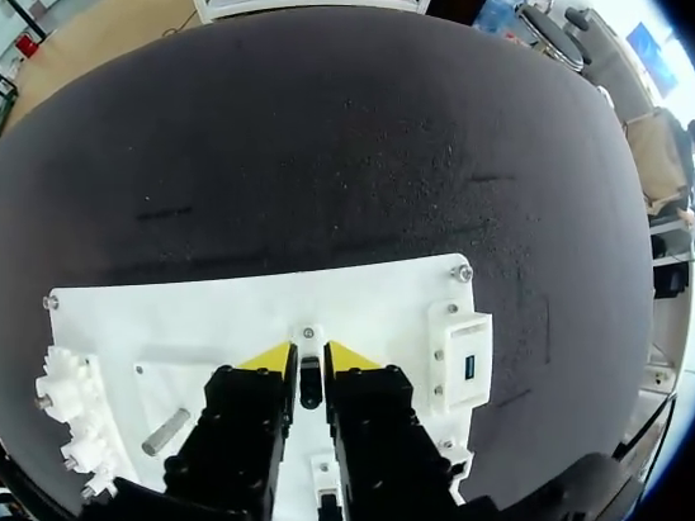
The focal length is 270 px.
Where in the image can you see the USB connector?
(308, 382)

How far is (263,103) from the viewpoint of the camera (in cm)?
14.0

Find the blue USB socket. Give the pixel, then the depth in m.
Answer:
(468, 369), 0.116 m

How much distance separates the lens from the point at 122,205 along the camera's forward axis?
0.405 ft

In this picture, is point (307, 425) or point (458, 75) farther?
point (458, 75)

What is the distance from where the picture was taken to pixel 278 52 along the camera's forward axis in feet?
0.475

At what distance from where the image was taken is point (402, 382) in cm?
8.1

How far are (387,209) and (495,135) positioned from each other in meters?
0.111

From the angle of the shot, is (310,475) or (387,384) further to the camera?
(310,475)

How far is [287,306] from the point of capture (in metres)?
0.127

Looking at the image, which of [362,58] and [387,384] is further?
[362,58]

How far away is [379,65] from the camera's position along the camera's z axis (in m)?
0.154

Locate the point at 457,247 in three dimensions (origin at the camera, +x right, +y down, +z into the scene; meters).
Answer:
(0.065, -0.007, 0.149)

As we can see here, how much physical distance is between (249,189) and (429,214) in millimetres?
102

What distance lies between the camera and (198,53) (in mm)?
137

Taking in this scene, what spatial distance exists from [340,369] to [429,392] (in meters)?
0.075

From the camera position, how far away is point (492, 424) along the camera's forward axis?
0.146 metres

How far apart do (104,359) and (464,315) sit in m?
0.217

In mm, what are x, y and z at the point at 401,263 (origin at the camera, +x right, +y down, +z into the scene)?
(28, 1, 136)
